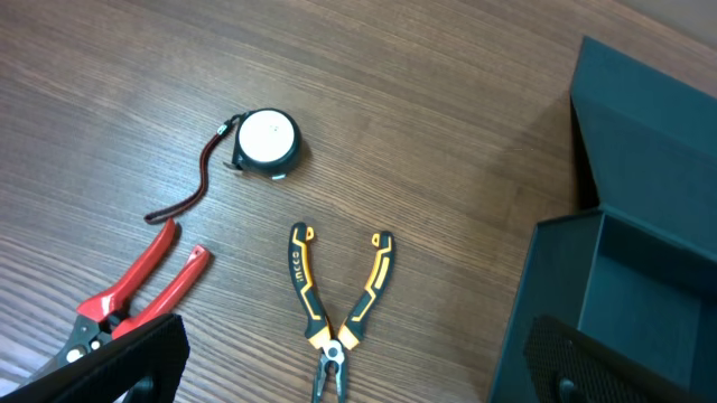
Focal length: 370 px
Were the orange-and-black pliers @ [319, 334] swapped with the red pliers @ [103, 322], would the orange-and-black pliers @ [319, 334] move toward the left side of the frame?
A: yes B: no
A: yes
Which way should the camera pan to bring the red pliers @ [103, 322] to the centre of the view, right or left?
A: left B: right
A: left
